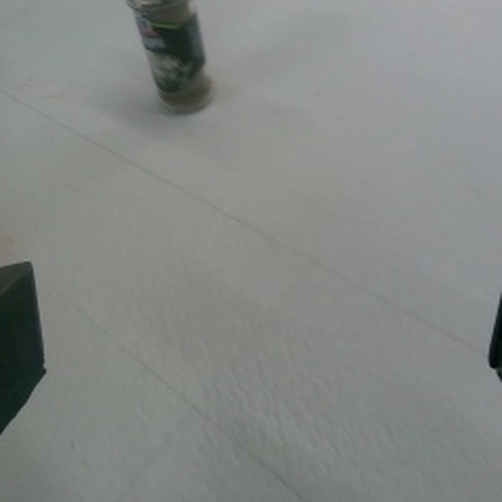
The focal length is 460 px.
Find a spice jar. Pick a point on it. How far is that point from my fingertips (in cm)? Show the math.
Where the fingertips would meet: at (259, 277), depth ≈ 11.2 cm
Spice jar: at (178, 95), depth ≈ 30.3 cm
Ahead = object depth − fingertip depth = 30.3 − 11.2 = 19.1 cm
Right of the fingertips ≈ -3.8 cm
Down from the fingertips ≈ -11.0 cm
Straight-line distance = √(ahead² + right² + down²) = √(19.1² + (-3.8)² + (-11.0)²) = 22.4 cm
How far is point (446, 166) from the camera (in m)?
0.258
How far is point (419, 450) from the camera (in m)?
0.178
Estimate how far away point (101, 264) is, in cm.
25.2
